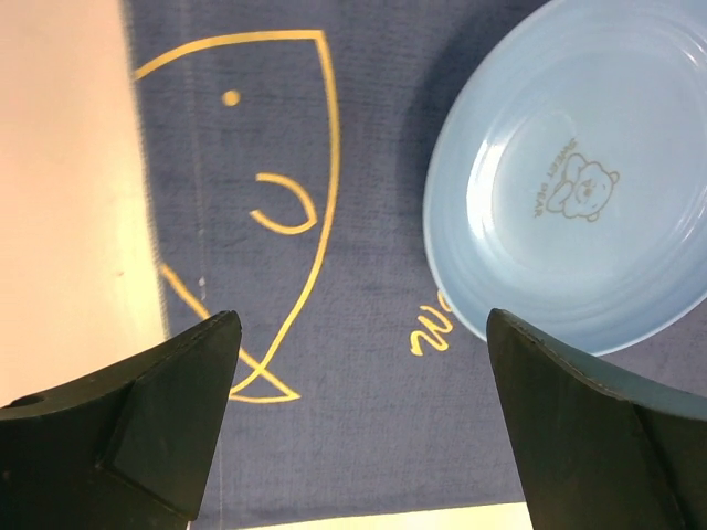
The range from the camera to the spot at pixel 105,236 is 21.8 centimeters.
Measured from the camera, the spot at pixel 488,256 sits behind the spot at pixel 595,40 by 4.3 centimeters.
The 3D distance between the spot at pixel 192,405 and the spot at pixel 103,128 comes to 15.3 centimeters.
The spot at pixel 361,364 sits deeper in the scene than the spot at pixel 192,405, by 16.1 centimeters.
